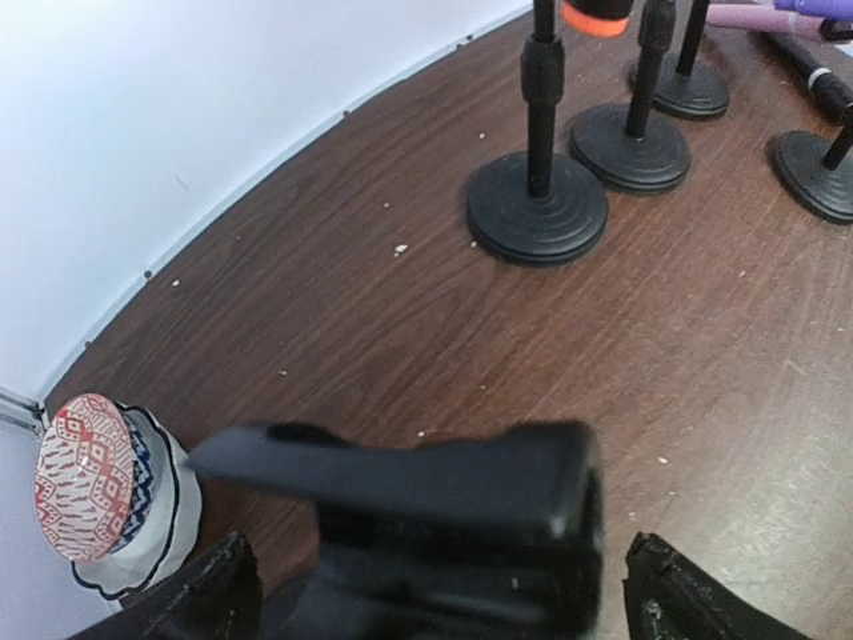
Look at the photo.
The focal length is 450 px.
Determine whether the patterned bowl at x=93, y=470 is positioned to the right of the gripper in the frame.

no

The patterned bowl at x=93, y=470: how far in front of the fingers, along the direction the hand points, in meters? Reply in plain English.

Measured along the approach axis, the fingertips are short of the patterned bowl at x=93, y=470 by 0.13 meters.

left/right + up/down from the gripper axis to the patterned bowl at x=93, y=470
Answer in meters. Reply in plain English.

In the gripper's frame, pointing the fingers straight at the patterned bowl at x=93, y=470 calls for a shift of 0.27 meters to the left and 0.12 meters down.

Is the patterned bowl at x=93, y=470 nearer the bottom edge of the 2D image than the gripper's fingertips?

No.

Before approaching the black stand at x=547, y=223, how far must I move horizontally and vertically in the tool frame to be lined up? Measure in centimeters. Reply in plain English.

Aligning the claw with the black stand at x=547, y=223 in the gripper's frame takes 7 centimeters to the right and 3 centimeters up.

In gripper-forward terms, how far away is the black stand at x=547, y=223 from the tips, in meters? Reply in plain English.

Projected onto the approach axis, the distance from the fingertips to the black stand at x=547, y=223 comes to 0.25 meters.

